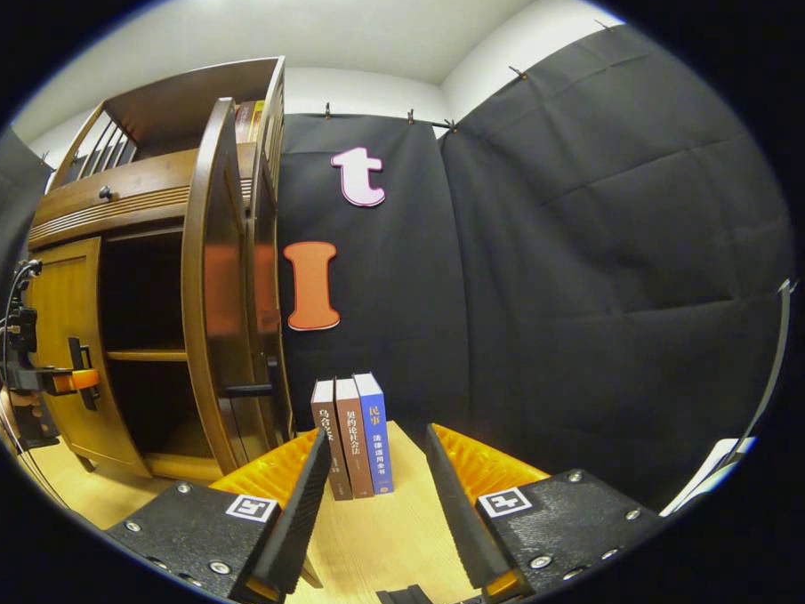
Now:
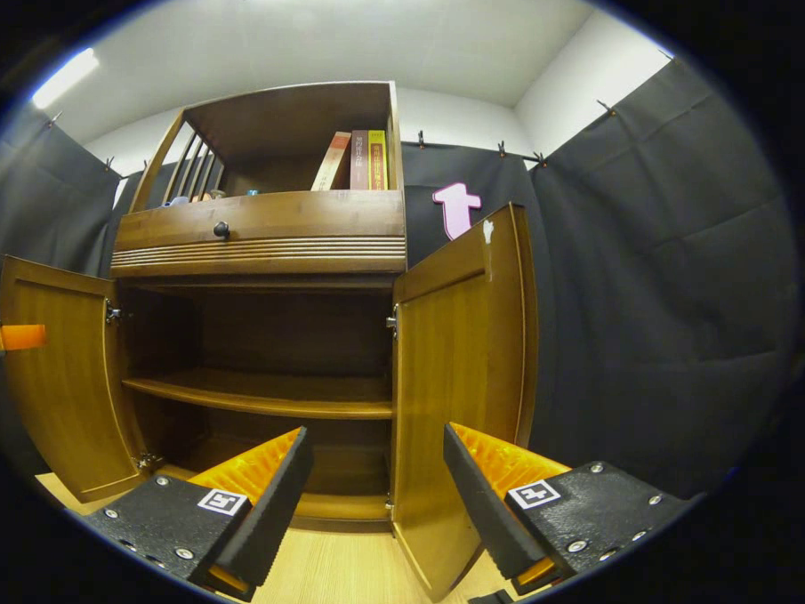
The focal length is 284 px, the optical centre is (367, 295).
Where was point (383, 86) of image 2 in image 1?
[274, 61]
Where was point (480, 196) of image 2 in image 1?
[382, 159]
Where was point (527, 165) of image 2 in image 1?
[437, 131]
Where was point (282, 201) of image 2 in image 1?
[156, 163]
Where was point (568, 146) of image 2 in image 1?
[478, 110]
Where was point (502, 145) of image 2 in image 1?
[411, 113]
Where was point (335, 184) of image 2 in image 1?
[217, 149]
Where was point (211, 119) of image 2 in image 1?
[126, 106]
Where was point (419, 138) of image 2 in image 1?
[326, 109]
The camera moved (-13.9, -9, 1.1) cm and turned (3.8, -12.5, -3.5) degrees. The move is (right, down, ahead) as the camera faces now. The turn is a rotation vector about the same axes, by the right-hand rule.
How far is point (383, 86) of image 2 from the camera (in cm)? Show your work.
In image 1: (274, 61)
Lens distortion: too large to triangulate
Estimated depth ≈ 54.4 cm
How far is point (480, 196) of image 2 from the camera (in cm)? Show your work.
In image 1: (382, 159)
Lens distortion: too large to triangulate
Estimated depth ≈ 103.3 cm
